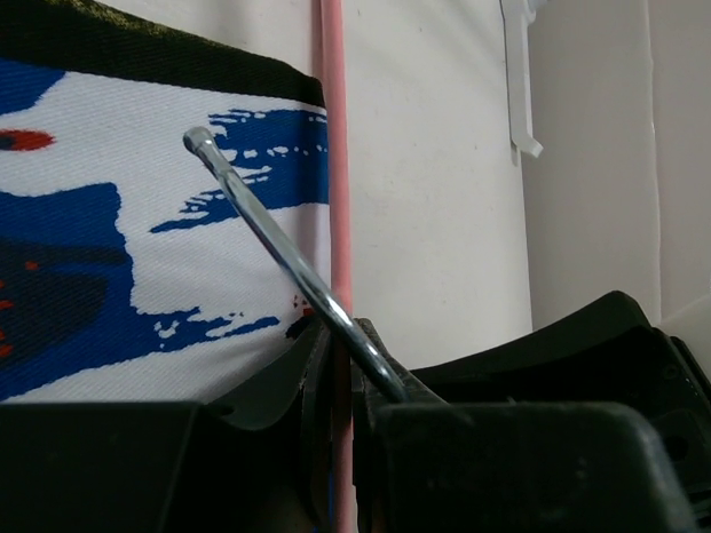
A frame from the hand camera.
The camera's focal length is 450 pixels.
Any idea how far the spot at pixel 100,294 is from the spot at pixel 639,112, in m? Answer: 0.625 meters
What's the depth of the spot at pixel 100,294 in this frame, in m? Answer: 0.100 meters
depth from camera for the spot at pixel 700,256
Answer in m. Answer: 0.514 meters
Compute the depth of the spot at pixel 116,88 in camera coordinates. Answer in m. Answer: 0.104 meters
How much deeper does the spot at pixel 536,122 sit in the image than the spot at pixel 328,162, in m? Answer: 0.435 meters
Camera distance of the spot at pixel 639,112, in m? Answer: 0.539 meters
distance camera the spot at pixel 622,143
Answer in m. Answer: 0.549 meters
